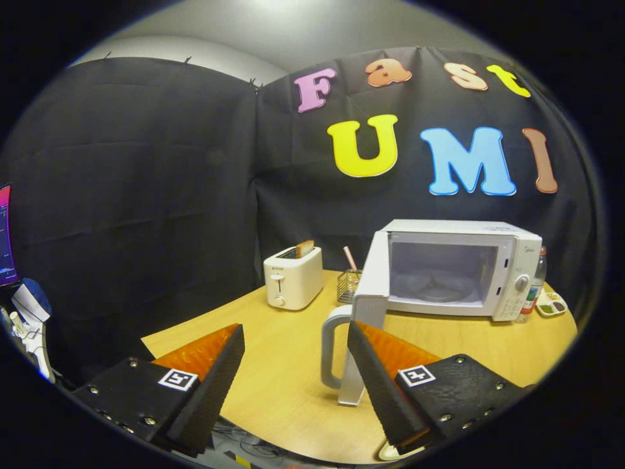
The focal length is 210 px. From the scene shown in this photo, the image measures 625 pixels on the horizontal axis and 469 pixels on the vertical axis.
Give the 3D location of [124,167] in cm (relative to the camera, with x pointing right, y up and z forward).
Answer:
(-66.4, 29.3, 49.9)

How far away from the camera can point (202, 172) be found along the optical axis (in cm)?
78.9

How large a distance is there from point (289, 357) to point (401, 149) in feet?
2.74

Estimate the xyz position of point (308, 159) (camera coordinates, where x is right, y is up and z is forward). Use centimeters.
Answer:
(-1.4, 39.1, 92.2)

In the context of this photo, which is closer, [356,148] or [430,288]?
[430,288]

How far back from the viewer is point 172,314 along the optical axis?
67.3 centimetres

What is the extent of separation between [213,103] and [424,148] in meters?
0.97

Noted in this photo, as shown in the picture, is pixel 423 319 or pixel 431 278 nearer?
pixel 423 319

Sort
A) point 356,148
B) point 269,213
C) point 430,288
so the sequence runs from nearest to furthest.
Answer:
point 430,288 → point 356,148 → point 269,213

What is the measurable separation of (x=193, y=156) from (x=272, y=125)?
0.47 m

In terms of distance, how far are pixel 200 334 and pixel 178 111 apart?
3.209 ft

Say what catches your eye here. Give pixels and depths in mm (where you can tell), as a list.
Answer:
- wire basket (348, 287)
- white microwave (462, 270): 549 mm
- light wooden table (283, 365): 341 mm
- cream toaster (293, 278): 533 mm
- bottle (536, 283)
- small paint tray (551, 304)

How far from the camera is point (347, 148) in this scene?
82.2 cm

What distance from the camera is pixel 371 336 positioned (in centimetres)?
11.7

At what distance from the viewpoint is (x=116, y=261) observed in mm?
499

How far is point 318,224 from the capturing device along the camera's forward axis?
94.0 cm

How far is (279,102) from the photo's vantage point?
95.6 centimetres

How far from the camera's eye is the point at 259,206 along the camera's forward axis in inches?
41.63
